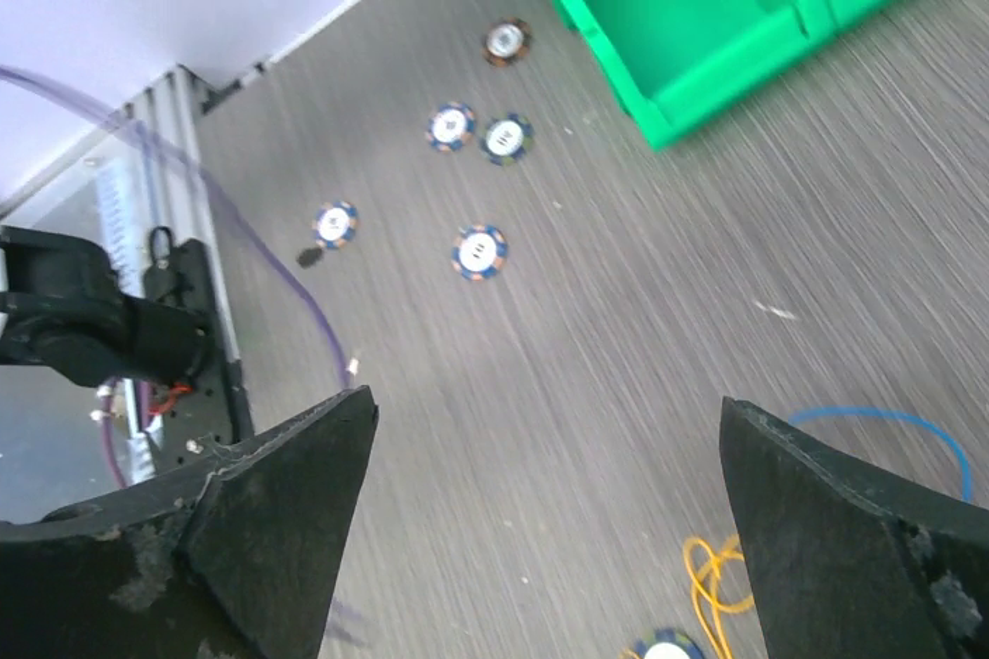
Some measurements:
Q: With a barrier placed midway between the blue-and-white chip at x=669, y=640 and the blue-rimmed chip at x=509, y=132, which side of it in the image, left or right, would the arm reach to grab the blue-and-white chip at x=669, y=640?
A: Right.
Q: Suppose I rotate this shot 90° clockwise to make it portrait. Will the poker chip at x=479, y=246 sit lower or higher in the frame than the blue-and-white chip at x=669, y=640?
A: Higher.
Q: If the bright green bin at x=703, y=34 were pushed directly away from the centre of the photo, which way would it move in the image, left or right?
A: Right.
